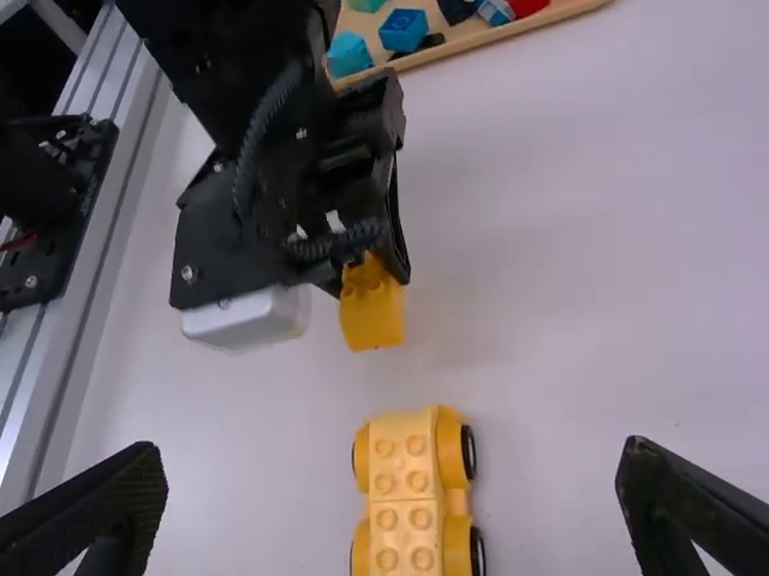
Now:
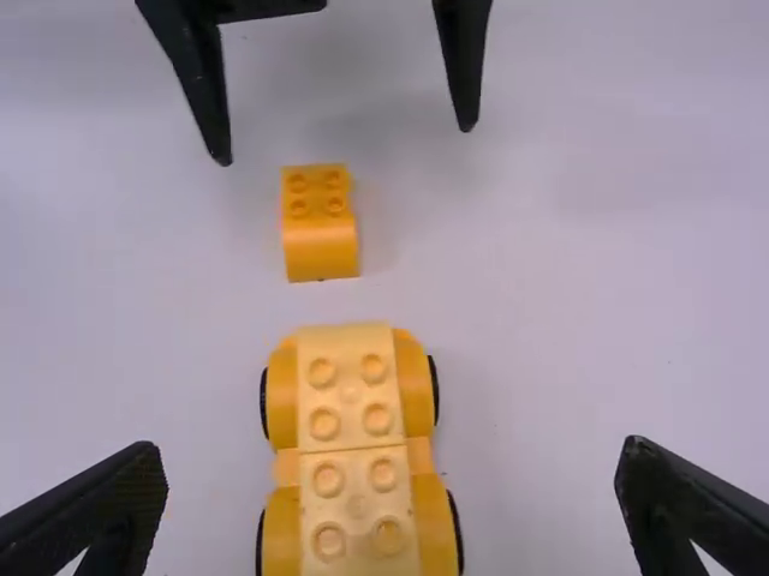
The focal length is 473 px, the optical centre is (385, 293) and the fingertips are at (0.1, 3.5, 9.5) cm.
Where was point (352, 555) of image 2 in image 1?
[400, 568]
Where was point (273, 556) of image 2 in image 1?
[357, 565]
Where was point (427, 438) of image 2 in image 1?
[461, 489]
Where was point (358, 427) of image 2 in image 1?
[404, 486]
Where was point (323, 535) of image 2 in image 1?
[383, 555]
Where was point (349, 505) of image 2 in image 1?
[398, 536]
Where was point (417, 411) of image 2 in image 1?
[452, 470]
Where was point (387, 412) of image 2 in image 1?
[422, 476]
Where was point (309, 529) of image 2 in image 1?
[375, 551]
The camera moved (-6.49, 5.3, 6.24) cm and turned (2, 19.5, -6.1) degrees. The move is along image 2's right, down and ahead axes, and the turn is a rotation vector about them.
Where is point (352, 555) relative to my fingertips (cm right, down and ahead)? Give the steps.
Same point in image 1: (400, 568)
Lens distortion: small
Corrected for the turn = (400, 568) rotated by (-2, -19.5, 6.1) degrees = (199, 599)
Disparity in x = 199 - 352 = -153 px
Pixels from centre = 199 - 385 = -186 px
Depth = (focal length · move right - pixels from centre · move ahead) / disparity = (473 · (-6.49) - (-186) · 6.24) / (-153) = (-3069.77 - (-1160.64)) / (-153) = -1909.13 / (-153) = 12.5 cm
Right of the camera = (x - centre x) · depth / focal length = (352 - 385) · 12.5 / 473 = -0.9 cm
Down from the camera = (y - centre y) · depth / focal length = (555 - 293) · 12.5 / 473 = 6.9 cm
From the fingertips = (right, down, depth) - fingertips = (-0.9, 6.9, 12.5) - (0.1, 3.5, 9.5) = (-1.0, 3.4, 3.0) cm
Between the fingers? no
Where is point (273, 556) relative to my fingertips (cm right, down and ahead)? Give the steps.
Same point in image 1: (357, 565)
Lens distortion: small
Corrected for the turn = (357, 565) rotated by (-2, -19.5, 6.1) degrees = (148, 601)
Disparity in x = 148 - 273 = -125 px
Pixels from centre = 148 - 385 = -237 px
Depth = (focal length · move right - pixels from centre · move ahead) / disparity = (473 · (-6.49) - (-237) · 6.24) / (-125) = (-3069.77 - (-1478.88)) / (-125) = -1590.89 / (-125) = 12.7 cm
Right of the camera = (x - centre x) · depth / focal length = (273 - 385) · 12.7 / 473 = -3.0 cm
Down from the camera = (y - centre y) · depth / focal length = (556 - 293) · 12.7 / 473 = 7.1 cm
From the fingertips = (right, down, depth) - fingertips = (-3.0, 7.1, 12.7) - (0.1, 3.5, 9.5) = (-3.1, 3.6, 3.2) cm
Between the fingers? no
